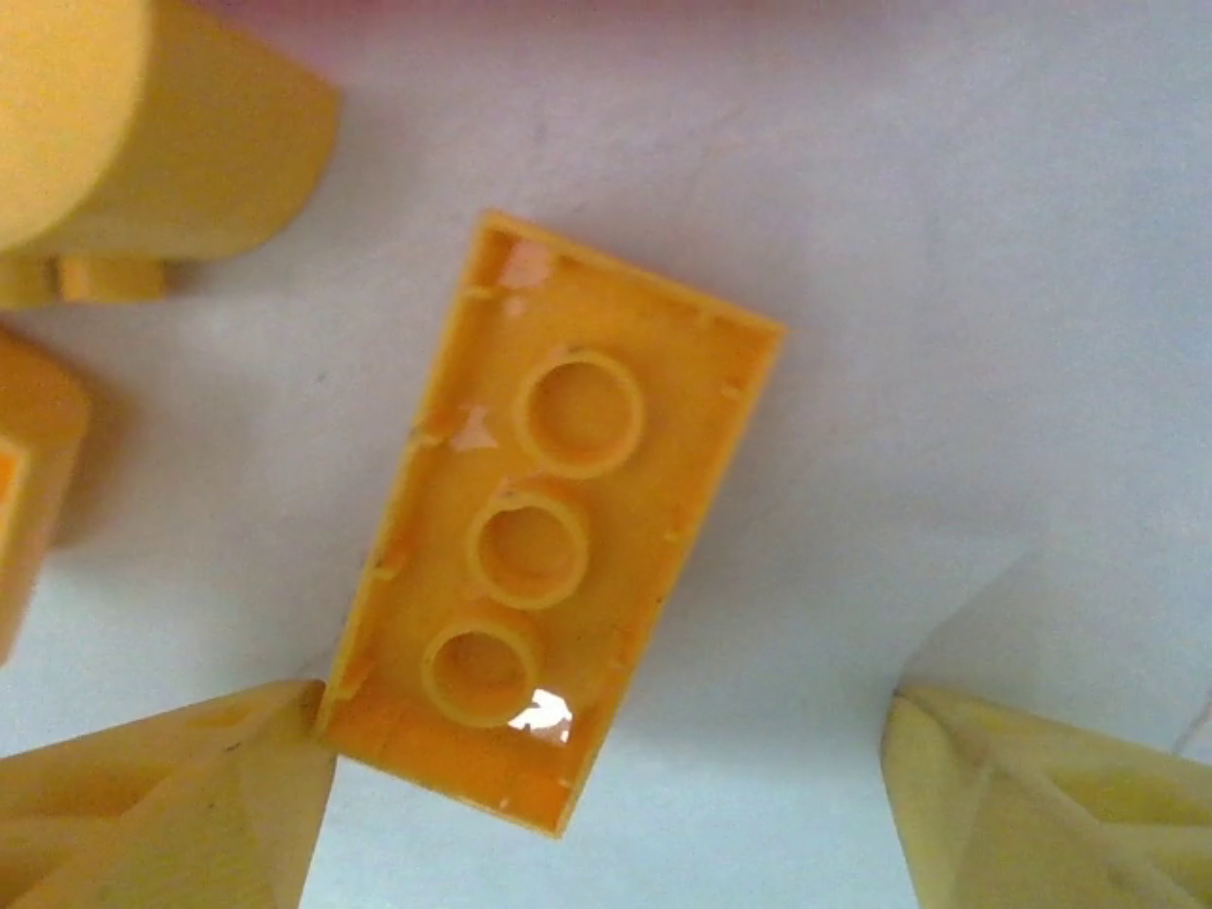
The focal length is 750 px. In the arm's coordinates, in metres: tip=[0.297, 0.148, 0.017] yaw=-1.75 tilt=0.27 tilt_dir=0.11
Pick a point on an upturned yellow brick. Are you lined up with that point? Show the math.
Upturned yellow brick: at (552, 578)
Spot straight below the gripper: (613, 720)
Gap right in the image ~ -0.007 m
Gap up in the image ~ 0.022 m
Image right, in the arm's axes = (cos(yaw), sin(yaw)) = (cos(-1.75), sin(-1.75)) = (-0.178, -0.984)
Image up, in the arm's axes = (-sin(yaw), cos(yaw)) = (0.984, -0.178)
Move = gap right * image right + gap up * image up = -0.007 * (-0.178, -0.984) + 0.022 * (0.984, -0.178) = (0.023, 0.003) m
New position = tip + move = (0.297, 0.148) + (0.023, 0.003) = (0.320, 0.151) m
Distance to move = sqrt(0.023**2 + 0.003**2) = 0.023 m
Lined up (within 0.02 m)? 0.023 >= 0.02, so no
